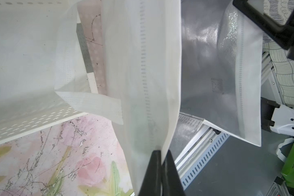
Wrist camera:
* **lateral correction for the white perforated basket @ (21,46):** left
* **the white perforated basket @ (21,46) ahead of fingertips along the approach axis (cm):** 20.2
